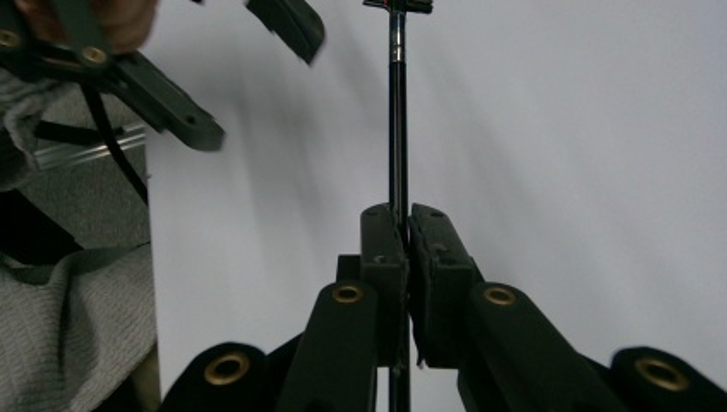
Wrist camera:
the grey sleeve @ (78,335) depth from viewpoint ... 29.3 centimetres
the surface at (352,66) depth from viewpoint ... 29.1 centimetres
the surface at (561,86) depth from viewpoint ... 26.0 centimetres
the surface at (558,86) depth from viewpoint ... 26.0 centimetres
the surface at (480,119) depth from viewpoint ... 25.4 centimetres
the surface at (59,172) depth from viewpoint ... 112.3 centimetres
the grey sleeve @ (78,335) to the surface at (59,172) dist ... 110.3 centimetres
the surface at (366,24) z-depth ... 31.1 centimetres
